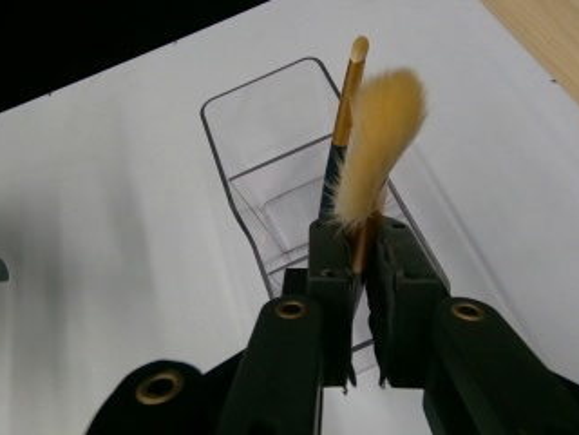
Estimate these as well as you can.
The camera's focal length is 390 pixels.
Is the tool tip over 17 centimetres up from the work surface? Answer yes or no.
no
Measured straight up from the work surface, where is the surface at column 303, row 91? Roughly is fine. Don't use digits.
nine centimetres
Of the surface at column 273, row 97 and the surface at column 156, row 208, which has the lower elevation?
the surface at column 156, row 208
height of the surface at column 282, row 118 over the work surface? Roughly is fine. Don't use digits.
eight centimetres
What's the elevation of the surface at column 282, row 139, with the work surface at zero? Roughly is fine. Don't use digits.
seven centimetres
